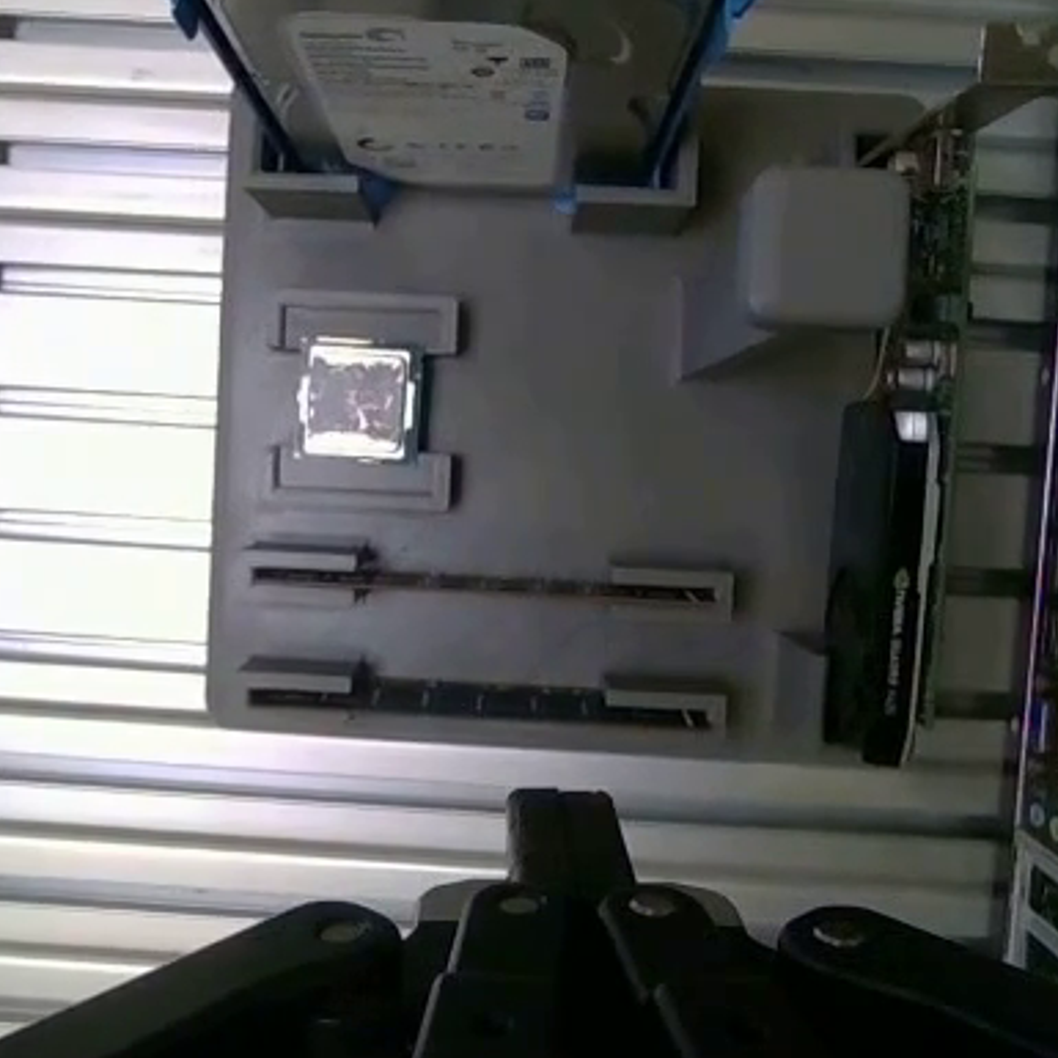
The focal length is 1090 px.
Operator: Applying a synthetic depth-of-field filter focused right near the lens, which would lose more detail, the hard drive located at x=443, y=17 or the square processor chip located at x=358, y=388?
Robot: the square processor chip
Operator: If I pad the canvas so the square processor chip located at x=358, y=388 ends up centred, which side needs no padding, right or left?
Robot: right
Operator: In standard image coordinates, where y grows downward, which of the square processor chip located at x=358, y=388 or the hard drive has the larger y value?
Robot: the square processor chip
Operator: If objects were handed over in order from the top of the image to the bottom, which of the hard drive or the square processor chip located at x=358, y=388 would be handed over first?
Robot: the hard drive
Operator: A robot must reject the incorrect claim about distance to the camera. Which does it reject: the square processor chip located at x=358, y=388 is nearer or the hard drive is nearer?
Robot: the square processor chip is nearer
